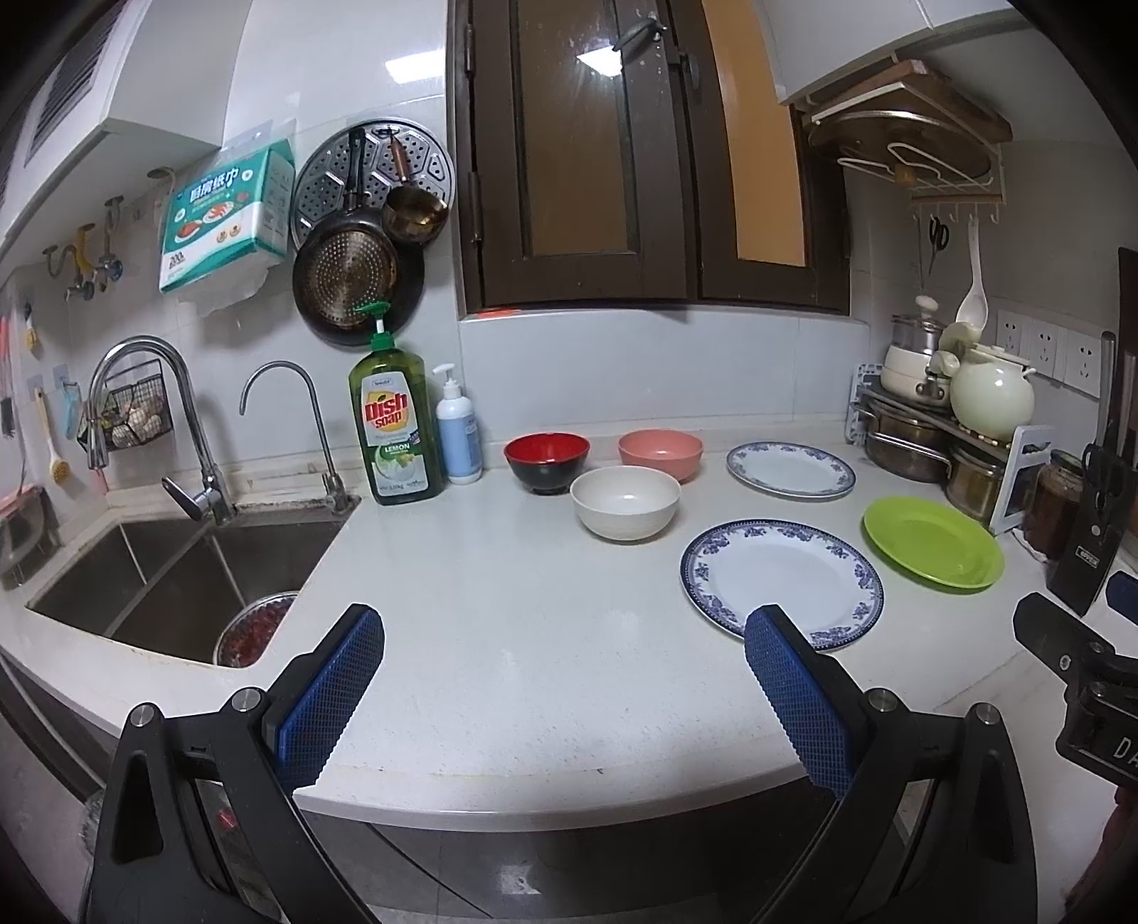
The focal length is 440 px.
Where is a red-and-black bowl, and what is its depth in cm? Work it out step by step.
Position in the image: (547, 463)
Opposite edges: (508, 463), (583, 463)
Apparent size = 583 - 508 = 75 px
Real size: about 9.5 cm
Depth = focal length * real size / apparent size = 440 * 9.5 / 75 = 55.7 cm
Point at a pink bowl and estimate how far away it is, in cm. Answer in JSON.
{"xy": [681, 460], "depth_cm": 56.2}
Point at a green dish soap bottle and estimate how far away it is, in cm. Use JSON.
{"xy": [389, 379], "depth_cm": 51.6}
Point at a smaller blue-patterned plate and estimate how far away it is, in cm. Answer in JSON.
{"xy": [784, 470], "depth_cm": 62.0}
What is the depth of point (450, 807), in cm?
20.5
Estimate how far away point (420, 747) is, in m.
0.246
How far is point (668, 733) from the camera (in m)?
0.252
